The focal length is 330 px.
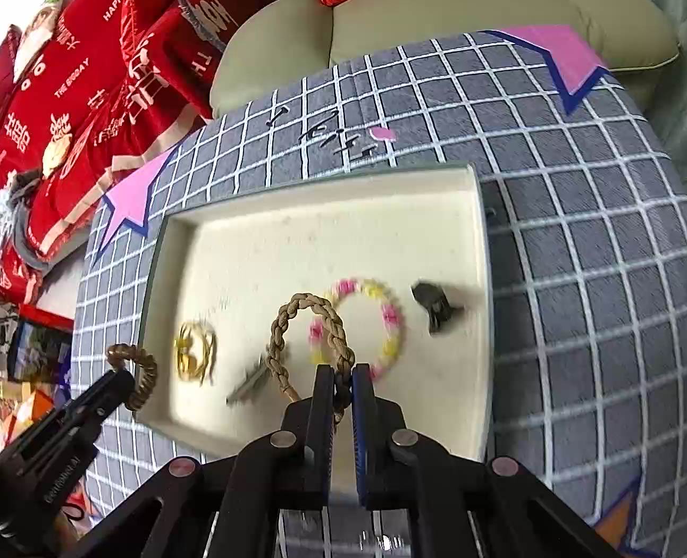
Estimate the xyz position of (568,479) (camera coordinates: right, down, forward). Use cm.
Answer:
(14.5, 12.6, 14.3)

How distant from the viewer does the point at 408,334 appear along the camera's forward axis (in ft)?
0.684

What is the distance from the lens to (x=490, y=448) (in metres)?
0.170

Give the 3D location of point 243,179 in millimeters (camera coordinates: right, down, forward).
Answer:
(-101, -102, 311)

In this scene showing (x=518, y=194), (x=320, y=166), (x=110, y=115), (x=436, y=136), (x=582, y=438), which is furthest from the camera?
(x=110, y=115)

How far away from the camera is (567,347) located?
0.170m

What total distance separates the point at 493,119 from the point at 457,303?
0.535 ft

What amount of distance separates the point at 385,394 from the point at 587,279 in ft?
0.523

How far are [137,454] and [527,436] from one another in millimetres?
373

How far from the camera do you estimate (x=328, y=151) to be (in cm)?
28.1

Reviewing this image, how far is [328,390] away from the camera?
0.329 feet

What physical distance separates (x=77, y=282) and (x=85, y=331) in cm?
152.4

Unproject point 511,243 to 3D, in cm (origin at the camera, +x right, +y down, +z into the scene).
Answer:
(11.5, -2.5, 20.2)

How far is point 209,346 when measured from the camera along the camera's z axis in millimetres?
263

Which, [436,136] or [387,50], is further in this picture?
[387,50]

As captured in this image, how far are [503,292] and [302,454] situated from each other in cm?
17.3

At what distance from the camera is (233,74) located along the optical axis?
510mm

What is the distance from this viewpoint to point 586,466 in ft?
0.462

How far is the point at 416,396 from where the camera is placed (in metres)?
0.195

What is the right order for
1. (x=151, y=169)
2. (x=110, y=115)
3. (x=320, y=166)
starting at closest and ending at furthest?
(x=320, y=166) → (x=151, y=169) → (x=110, y=115)

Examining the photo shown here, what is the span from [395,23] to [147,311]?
61.9cm

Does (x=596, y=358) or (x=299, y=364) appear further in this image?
(x=299, y=364)

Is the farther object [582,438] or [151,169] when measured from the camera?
[151,169]
